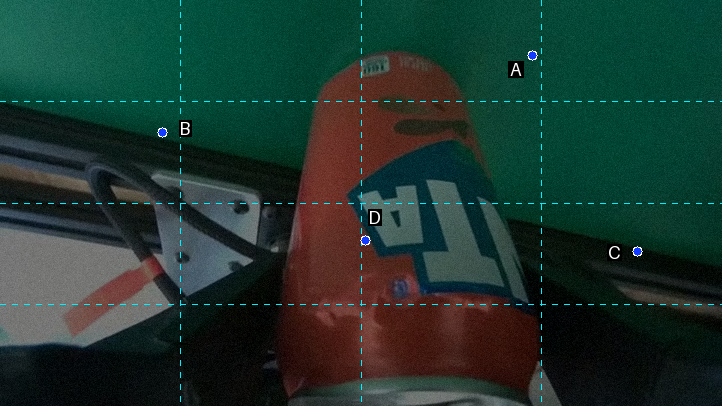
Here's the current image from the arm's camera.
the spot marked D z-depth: 79 millimeters
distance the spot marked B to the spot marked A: 163 millimeters
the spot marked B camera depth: 167 millimeters
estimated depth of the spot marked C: 227 millimeters
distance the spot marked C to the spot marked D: 228 millimeters
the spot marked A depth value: 143 millimeters
